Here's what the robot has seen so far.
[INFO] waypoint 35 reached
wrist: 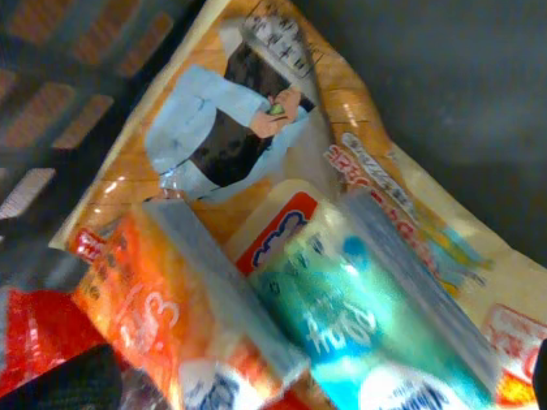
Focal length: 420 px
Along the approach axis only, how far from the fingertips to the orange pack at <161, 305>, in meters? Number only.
0.031
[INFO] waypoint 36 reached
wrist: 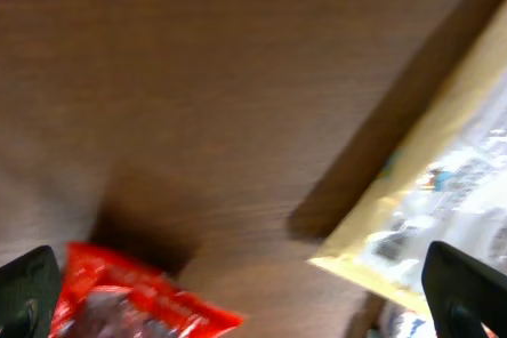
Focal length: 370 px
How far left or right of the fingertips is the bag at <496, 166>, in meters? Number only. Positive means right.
0.139
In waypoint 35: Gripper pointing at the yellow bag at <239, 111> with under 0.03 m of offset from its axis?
no
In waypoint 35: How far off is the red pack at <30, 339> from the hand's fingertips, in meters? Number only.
0.116
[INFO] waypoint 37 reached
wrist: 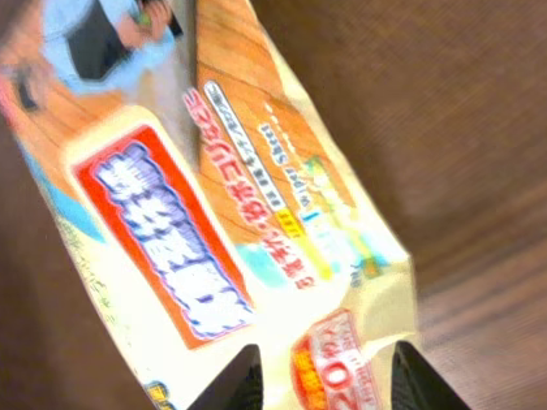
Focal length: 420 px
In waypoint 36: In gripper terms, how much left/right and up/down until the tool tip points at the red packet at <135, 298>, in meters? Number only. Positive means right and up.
[-0.060, -0.102]
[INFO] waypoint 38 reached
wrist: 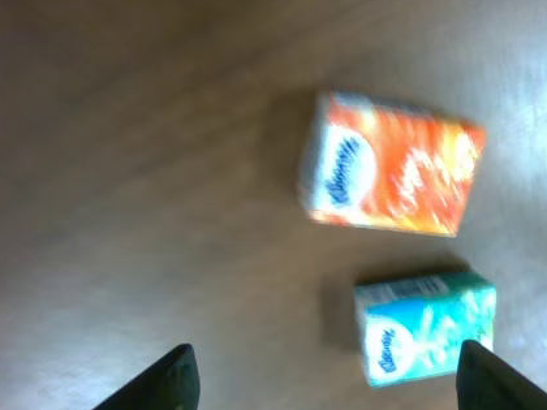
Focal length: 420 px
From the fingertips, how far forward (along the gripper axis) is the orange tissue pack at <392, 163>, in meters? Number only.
0.103
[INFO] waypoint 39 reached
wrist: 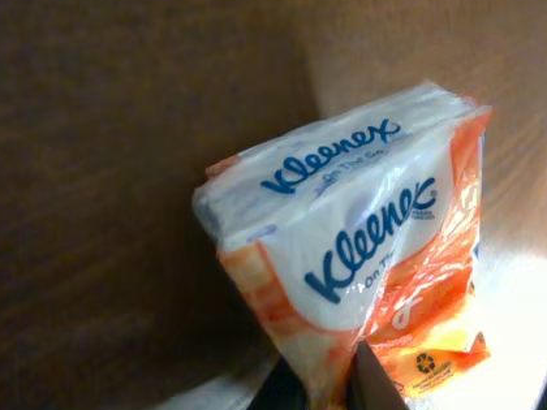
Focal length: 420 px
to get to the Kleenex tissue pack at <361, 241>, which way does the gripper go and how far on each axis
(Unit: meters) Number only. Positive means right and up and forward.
[0.007, 0.033, -0.002]
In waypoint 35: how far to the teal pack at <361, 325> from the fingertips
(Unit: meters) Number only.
0.032
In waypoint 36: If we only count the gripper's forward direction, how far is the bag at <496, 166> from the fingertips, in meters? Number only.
0.103
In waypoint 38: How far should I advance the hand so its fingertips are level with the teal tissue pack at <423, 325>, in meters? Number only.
0.104
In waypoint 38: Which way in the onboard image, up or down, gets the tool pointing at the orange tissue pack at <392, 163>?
up
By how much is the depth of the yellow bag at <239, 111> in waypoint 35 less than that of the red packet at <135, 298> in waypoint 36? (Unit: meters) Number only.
0.061
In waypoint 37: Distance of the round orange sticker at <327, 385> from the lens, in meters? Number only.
0.153
